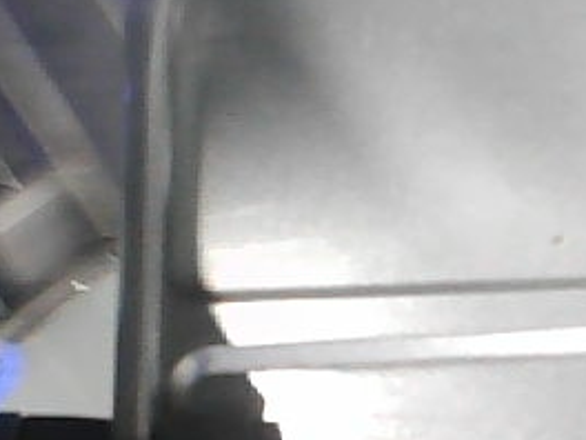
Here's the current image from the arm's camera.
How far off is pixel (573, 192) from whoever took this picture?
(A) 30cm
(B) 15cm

B

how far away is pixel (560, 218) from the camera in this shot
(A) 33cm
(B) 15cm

B

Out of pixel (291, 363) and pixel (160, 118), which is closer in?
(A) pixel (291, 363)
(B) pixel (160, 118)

B

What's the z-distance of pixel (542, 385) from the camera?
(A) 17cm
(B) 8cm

A

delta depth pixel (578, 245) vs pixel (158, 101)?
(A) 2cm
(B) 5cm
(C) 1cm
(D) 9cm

B

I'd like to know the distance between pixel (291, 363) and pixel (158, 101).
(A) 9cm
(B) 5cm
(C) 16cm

B

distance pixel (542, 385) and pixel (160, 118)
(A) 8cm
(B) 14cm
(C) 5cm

A

